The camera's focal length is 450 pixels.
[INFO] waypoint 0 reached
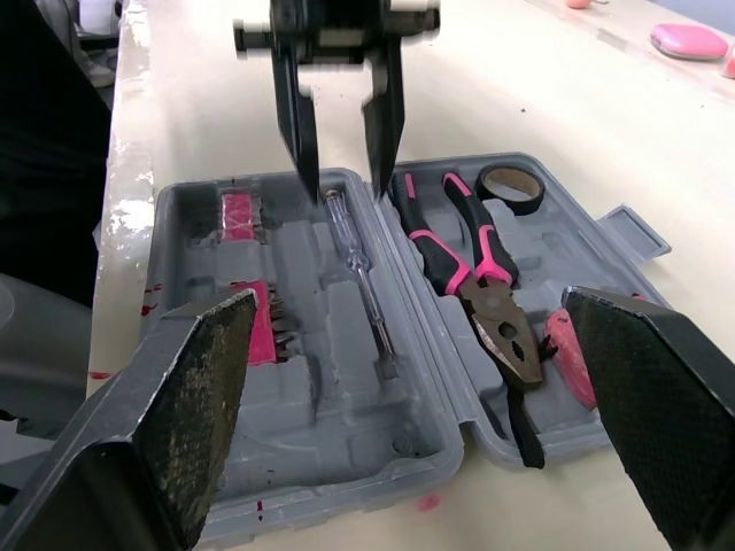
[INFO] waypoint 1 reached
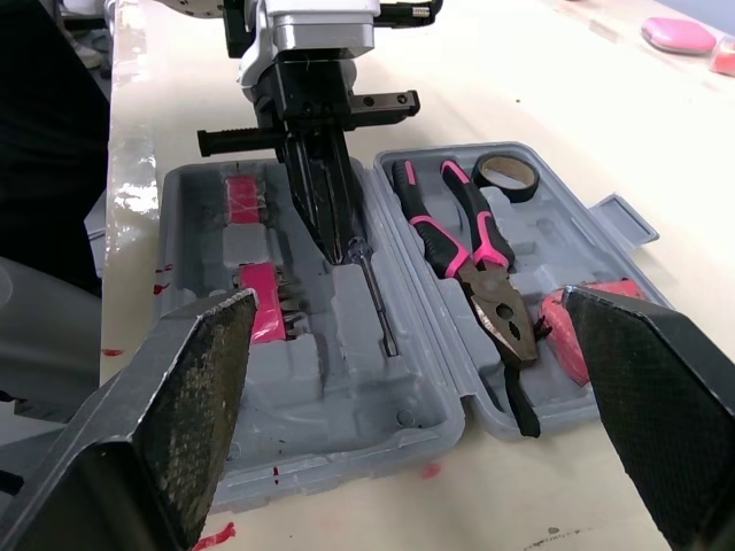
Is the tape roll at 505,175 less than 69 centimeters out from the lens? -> Yes.
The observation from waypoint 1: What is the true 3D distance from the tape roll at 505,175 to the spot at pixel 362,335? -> Approximately 17.1 centimeters.
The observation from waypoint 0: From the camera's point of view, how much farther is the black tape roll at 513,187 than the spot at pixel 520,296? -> Approximately 6.7 centimeters.
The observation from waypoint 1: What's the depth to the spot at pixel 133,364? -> Approximately 6.3 centimeters.
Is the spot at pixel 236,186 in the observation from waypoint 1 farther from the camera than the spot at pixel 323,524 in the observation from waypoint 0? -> Yes.
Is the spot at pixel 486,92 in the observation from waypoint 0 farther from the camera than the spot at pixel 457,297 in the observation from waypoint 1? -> Yes.
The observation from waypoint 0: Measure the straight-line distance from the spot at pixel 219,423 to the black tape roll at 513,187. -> Approximately 26.9 centimeters.
